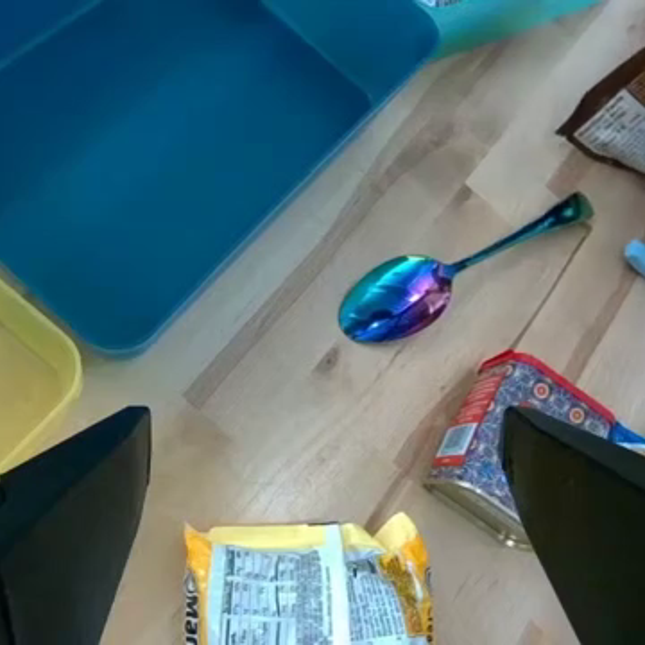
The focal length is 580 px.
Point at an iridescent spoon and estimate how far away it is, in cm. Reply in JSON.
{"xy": [398, 298], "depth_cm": 32.0}
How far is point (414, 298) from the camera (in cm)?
32.0
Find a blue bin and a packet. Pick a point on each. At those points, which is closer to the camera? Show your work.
Blue bin: at (111, 126), depth ≈ 32.6 cm
Packet: at (305, 583), depth ≈ 25.4 cm
Comparison: 25.4 < 32.6
Answer: packet
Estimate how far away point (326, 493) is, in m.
0.299
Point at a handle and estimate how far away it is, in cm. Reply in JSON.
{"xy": [644, 260], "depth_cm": 37.9}
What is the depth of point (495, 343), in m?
0.346
